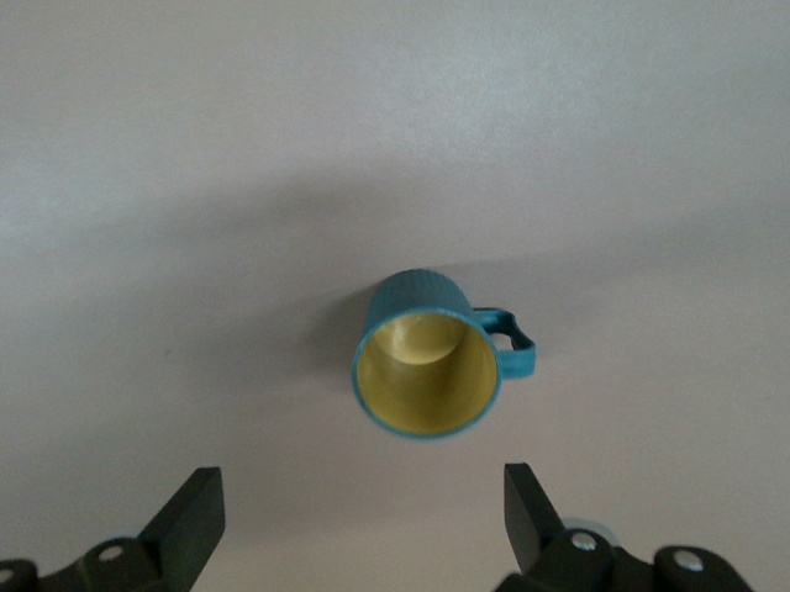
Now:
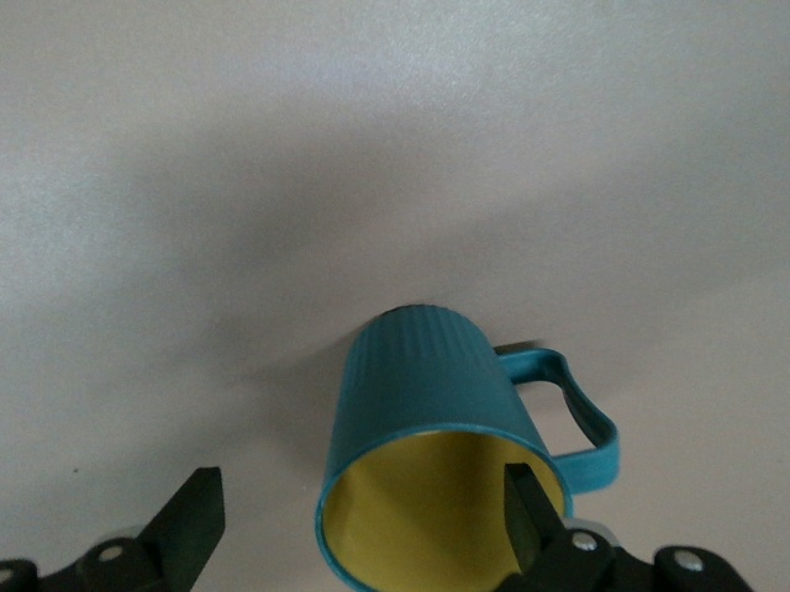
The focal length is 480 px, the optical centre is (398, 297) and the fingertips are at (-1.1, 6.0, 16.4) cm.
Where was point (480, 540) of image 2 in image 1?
[448, 399]
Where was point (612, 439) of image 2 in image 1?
[530, 347]
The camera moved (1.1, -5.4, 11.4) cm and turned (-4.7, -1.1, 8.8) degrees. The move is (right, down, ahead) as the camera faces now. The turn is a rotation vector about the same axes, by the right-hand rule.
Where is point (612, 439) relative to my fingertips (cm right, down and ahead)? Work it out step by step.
Match in image 1: (530, 347)
Lens distortion: small
With the camera's turn undone = (530, 347) rotated by (4.7, 1.1, -8.8) degrees = (543, 286)
Disparity in y = 286 − 439 = -153 px
Pixels from centre = 286 − 297 = -11 px
Depth = (focal length × move down − pixels from centre × move ahead) / disparity = (480 × (-5.4) − (-11) × 11.4) / (-153) = (-2592 − (-125.4)) / (-153) = -2466.6 / (-153) = 16.1 cm
Right of the camera = (x − centre x) × depth / focal length = (612 − 398) × 16.1 / 480 = 7.2 cm
Down from the camera = (y − centre y) × depth / focal length = (439 − 297) × 16.1 / 480 = 4.8 cm
Offset = (right, down, depth) − fingertips = (7.2, 4.8, 16.1) − (-1.1, 6.0, 16.4) = (8.3, -1.2, -0.3) cm
Is that point where the fingertips would close? no
